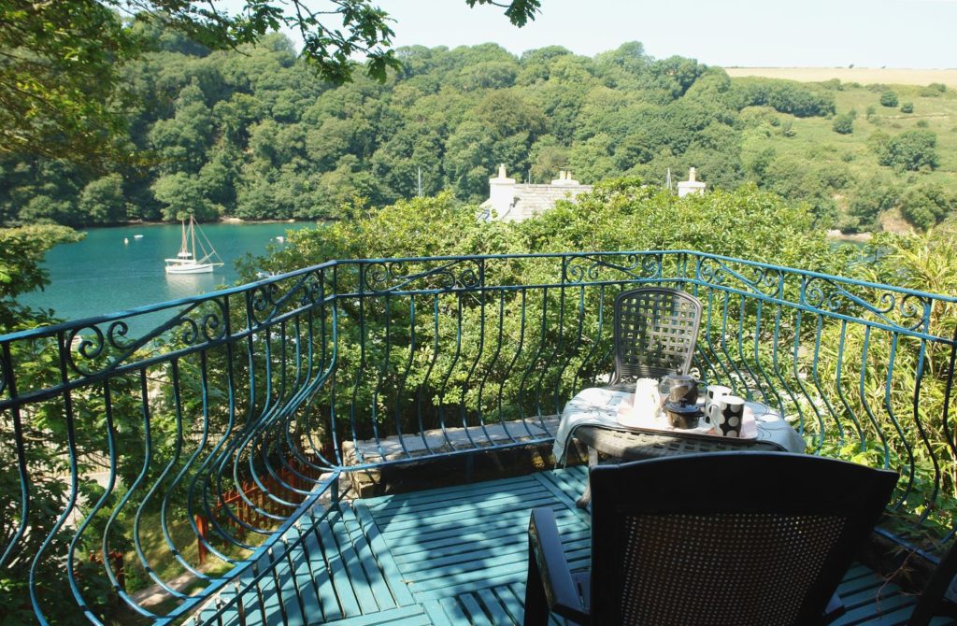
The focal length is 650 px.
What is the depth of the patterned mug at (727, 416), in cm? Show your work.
Edge pixels: (727, 394), (727, 437)
Real size ≈ 15.5 cm
Size in the image = 437 - 394 = 43 px
Depth = focal length * real size / size in the image = 650 * 15.5 / 43 = 234.3 cm
